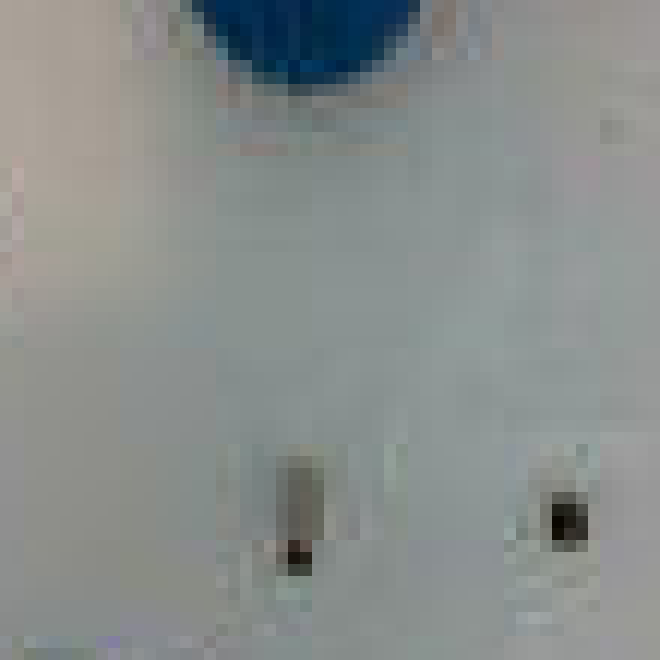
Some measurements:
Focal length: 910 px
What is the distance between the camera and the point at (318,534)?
about 411 millimeters
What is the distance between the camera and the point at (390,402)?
about 381 millimeters
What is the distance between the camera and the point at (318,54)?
about 309 millimeters
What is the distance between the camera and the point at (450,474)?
about 391 millimeters
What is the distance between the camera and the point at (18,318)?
about 388 millimeters
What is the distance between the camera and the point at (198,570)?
about 430 millimeters
